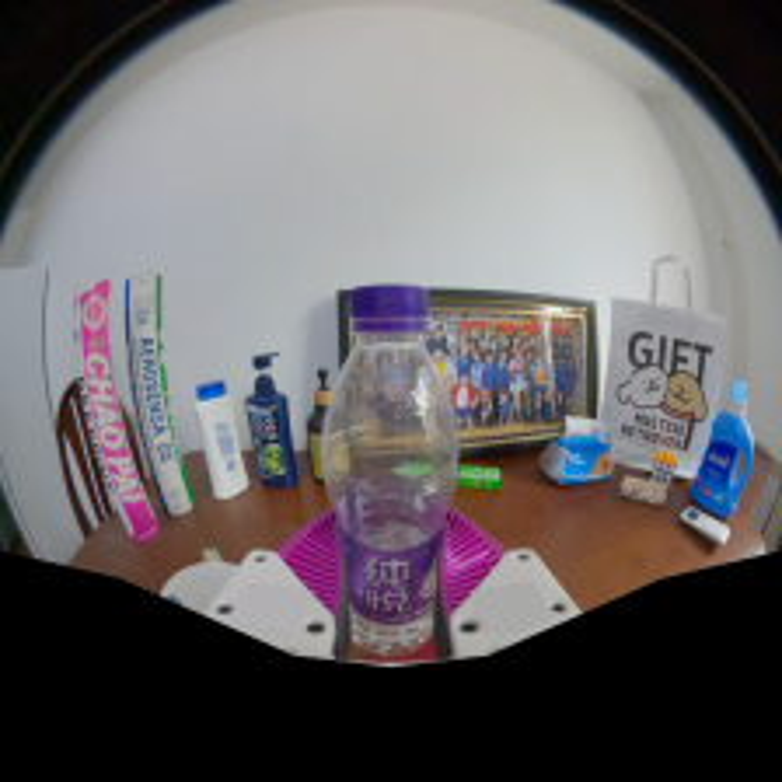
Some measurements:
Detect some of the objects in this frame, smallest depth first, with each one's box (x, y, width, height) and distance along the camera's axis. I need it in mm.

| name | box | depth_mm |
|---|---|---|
| white tube | [126, 272, 70, 245] | 334 |
| white bottle | [196, 381, 52, 118] | 461 |
| dark blue pump bottle | [244, 353, 53, 136] | 466 |
| blue tissue pack | [541, 433, 73, 52] | 471 |
| framed group photo | [339, 290, 258, 167] | 620 |

